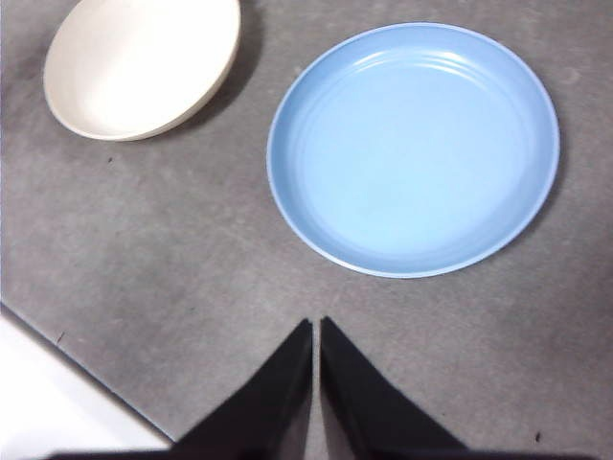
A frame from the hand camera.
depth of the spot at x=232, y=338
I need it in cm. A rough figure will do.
around 31 cm

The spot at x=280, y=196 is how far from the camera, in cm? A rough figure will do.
around 32 cm

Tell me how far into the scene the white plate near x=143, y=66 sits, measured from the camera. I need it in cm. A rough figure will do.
around 41 cm

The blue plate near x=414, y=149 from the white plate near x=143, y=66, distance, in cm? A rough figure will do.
around 27 cm

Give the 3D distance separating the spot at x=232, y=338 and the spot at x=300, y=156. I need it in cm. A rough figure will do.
around 15 cm

